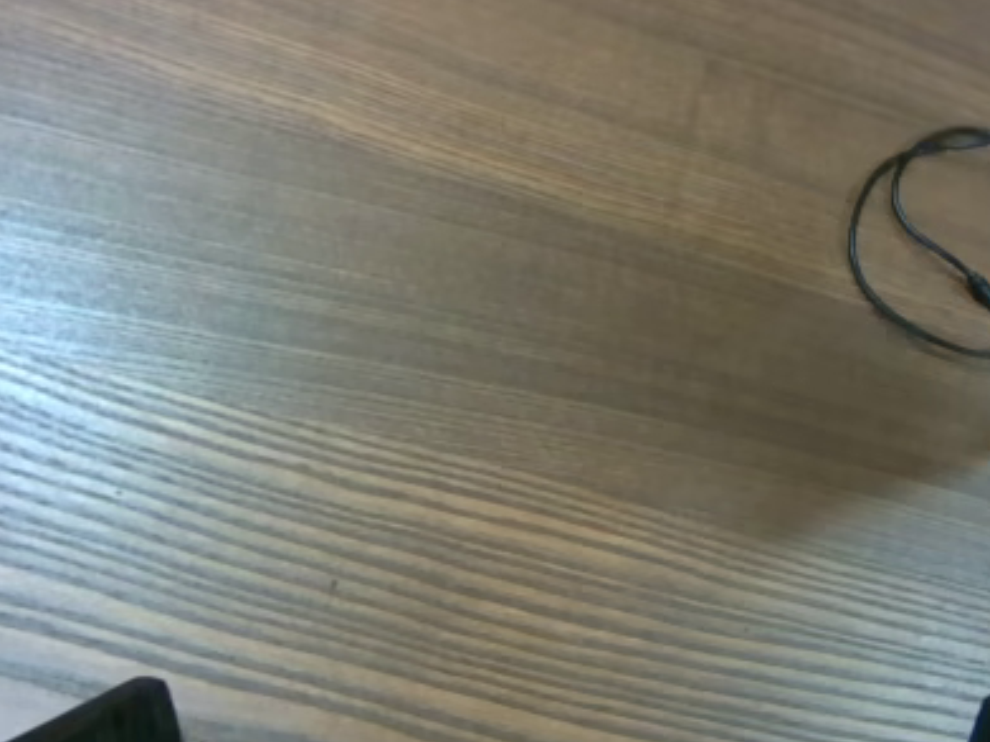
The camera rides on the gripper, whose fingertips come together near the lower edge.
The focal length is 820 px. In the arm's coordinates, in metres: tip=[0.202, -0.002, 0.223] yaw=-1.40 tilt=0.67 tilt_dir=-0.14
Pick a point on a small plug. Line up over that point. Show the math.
Small plug: pixel (983, 295)
Where the gripper would land: (437, 624)
Error right in the image ~ 0.266 m
Error up in the image ~ 0.163 m
Image right, in the arm's axes = (cos(yaw), sin(yaw)) = (cos(-1.40), sin(-1.40)) = (0.170, -0.985)
Image up, in the arm's axes = (-sin(yaw), cos(yaw)) = (0.985, 0.170)
Move = error right * image right + error up * image up = 0.266 * (0.170, -0.985) + 0.163 * (0.985, 0.170) = (0.206, -0.234) m
Goal = tip + move = (0.202, -0.002) + (0.206, -0.234) = (0.408, -0.236) m
Distance to move = sqrt(0.206**2 + (-0.234)**2) = 0.312 m
Already lined up (within 0.02 m)? 0.312 >= 0.02, so no
